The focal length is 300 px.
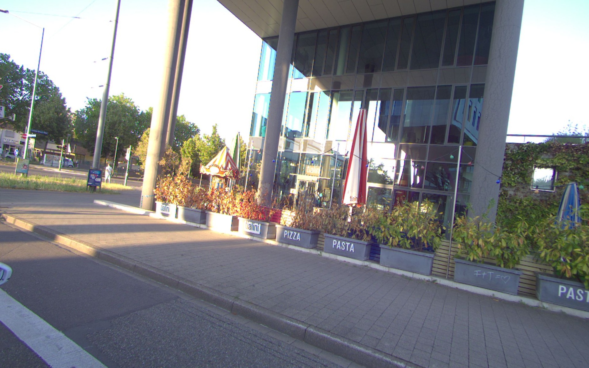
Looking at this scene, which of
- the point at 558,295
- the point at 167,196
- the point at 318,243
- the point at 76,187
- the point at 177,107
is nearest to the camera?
the point at 558,295

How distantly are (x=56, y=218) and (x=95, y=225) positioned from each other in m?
1.18

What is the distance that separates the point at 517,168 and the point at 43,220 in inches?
802

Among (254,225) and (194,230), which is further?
(194,230)

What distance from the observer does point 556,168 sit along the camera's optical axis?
15.8 m

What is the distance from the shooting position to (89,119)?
199 ft

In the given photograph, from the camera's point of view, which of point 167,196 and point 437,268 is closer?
point 437,268

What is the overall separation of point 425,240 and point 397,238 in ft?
1.72

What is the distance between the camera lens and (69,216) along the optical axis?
26.4ft

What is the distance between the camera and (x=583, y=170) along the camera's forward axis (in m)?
15.1

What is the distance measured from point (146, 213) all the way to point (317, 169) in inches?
377

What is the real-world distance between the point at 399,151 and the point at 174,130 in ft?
34.9

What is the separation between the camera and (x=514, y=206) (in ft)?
53.8

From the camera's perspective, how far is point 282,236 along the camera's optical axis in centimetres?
747

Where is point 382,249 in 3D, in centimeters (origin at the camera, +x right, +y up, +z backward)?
(192, -122, -672)

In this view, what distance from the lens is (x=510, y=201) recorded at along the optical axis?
16.6m

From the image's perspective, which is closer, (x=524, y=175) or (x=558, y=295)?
(x=558, y=295)

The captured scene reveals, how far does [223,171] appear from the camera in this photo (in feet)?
37.1

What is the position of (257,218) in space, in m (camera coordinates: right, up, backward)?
(-1.04, -0.70, -8.31)

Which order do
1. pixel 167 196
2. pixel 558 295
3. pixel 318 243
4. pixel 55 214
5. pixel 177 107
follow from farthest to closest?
pixel 177 107 > pixel 167 196 > pixel 55 214 > pixel 318 243 > pixel 558 295

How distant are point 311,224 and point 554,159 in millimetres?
15716

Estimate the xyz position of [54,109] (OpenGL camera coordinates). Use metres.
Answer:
(-38.81, 12.87, -48.67)

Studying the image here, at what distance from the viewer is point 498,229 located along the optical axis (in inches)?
222
